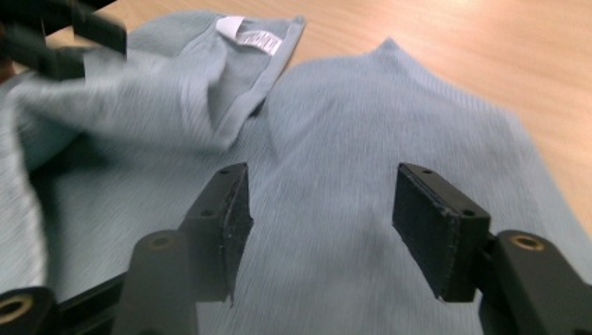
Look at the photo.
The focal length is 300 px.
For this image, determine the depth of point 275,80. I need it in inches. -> about 10.0 in
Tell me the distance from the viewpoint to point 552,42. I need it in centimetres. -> about 21.9 cm
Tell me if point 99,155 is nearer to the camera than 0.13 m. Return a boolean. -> false
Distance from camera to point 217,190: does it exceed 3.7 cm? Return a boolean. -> true
